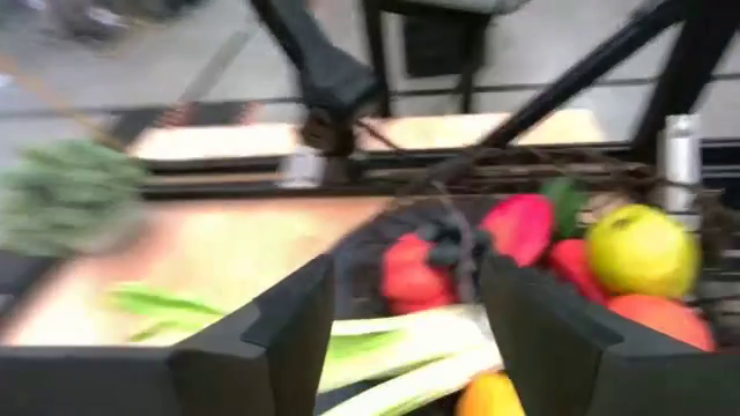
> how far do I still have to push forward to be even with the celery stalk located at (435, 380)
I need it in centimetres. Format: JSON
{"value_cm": 6.9}
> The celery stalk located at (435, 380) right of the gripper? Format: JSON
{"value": true}
